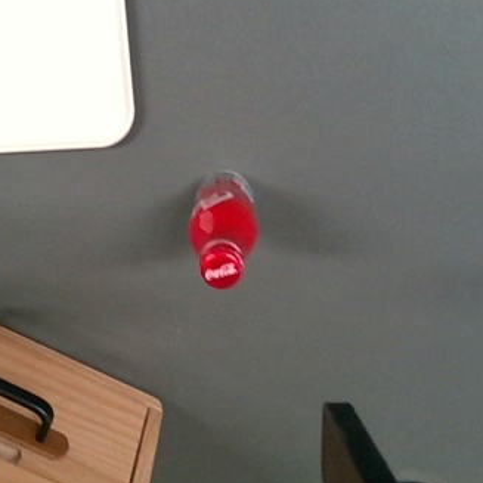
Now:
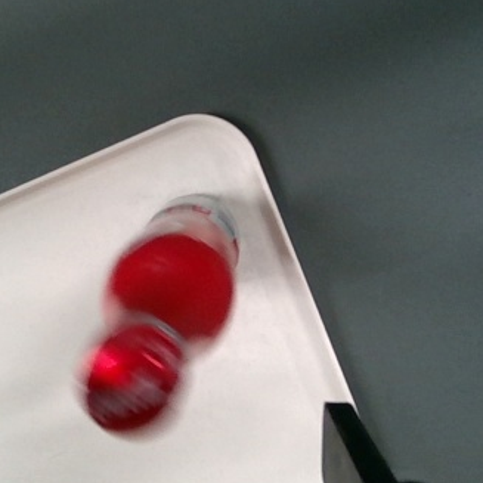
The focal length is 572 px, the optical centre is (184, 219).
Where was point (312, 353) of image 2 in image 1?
[114, 13]
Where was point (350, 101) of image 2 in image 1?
out of view
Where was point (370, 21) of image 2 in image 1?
out of view
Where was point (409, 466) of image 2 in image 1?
[154, 107]
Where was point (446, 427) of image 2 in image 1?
[182, 88]
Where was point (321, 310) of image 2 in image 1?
out of view
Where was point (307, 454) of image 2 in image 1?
[93, 80]
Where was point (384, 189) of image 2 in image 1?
out of view
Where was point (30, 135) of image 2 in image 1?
out of view
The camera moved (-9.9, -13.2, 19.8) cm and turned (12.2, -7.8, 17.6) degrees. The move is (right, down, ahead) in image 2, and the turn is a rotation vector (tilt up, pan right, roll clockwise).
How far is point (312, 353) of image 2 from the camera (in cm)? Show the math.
Match in image 1: (114, 13)
Lens distortion: small
Corrected for the turn = (114, 13) rotated by (-12.2, 7.8, -17.6) degrees = (155, 160)
Disparity in y = 160 - 353 = -193 px
Pixels from centre = 160 - 219 = -59 px
Depth = (focal length · move down - pixels from centre · move ahead) / disparity = (572 · (-13.2) - (-59) · 19.8) / (-193) = (-7550.4 - (-1168.2)) / (-193) = -6382.2 / (-193) = 33.1 cm
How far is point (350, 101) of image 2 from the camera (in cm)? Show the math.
Match in image 1: out of view, so can't triangulate
Depth by eye ≈ 30.6 cm
